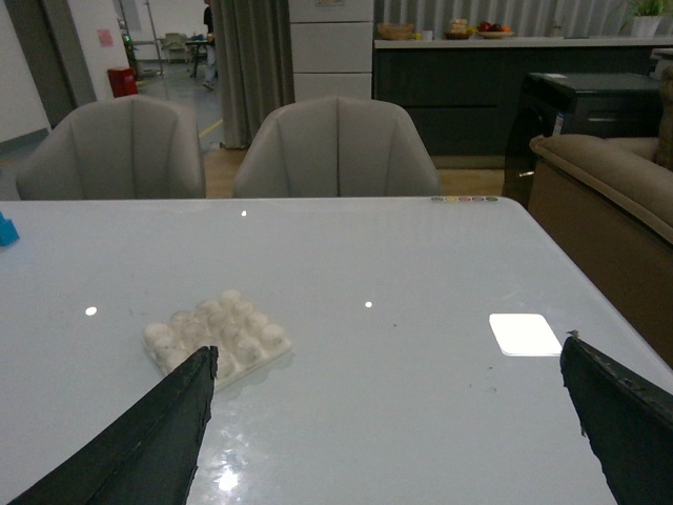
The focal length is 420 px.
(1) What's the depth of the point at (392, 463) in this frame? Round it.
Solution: The point at (392, 463) sits about 36 centimeters away.
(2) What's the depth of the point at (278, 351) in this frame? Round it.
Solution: The point at (278, 351) sits about 48 centimeters away.
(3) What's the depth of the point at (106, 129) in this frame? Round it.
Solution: The point at (106, 129) sits about 105 centimeters away.
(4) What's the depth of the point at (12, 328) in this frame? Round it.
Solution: The point at (12, 328) sits about 52 centimeters away.
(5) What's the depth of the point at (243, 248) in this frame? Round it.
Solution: The point at (243, 248) sits about 71 centimeters away.
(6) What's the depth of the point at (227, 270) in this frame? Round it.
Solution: The point at (227, 270) sits about 65 centimeters away.
